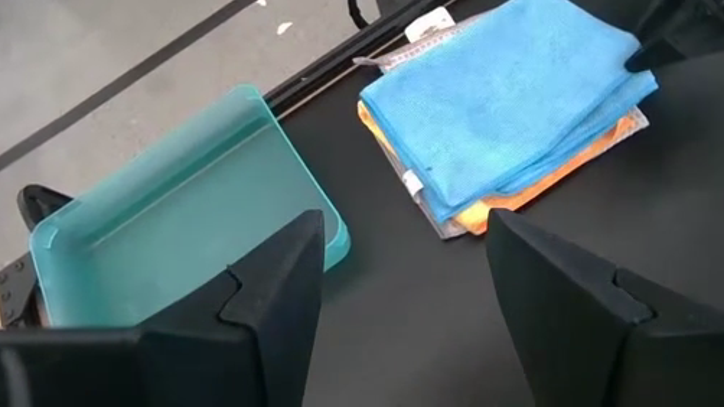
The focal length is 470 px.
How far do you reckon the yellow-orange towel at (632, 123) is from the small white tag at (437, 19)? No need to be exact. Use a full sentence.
A string stretched from the yellow-orange towel at (632, 123) to the small white tag at (437, 19) would measure 8 inches.

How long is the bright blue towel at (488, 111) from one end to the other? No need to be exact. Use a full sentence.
The object referred to as the bright blue towel at (488, 111) is roughly 9 inches long.

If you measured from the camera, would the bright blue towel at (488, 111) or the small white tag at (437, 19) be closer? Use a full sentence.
In the comparison between the bright blue towel at (488, 111) and the small white tag at (437, 19), the closer to the camera is the bright blue towel.

